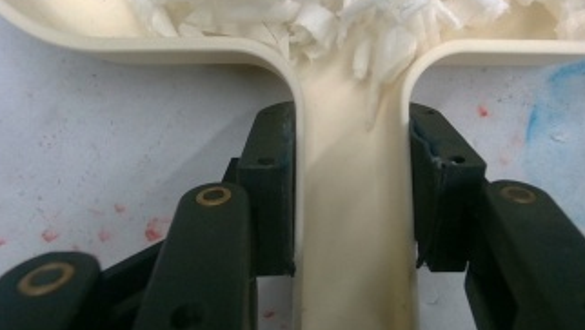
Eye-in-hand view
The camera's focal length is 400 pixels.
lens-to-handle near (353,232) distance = 97 mm
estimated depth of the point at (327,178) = 98 mm
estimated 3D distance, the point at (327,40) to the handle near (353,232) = 48 mm
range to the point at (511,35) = 99 mm
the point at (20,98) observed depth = 111 mm
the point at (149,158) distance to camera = 112 mm
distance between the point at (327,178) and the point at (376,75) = 29 mm
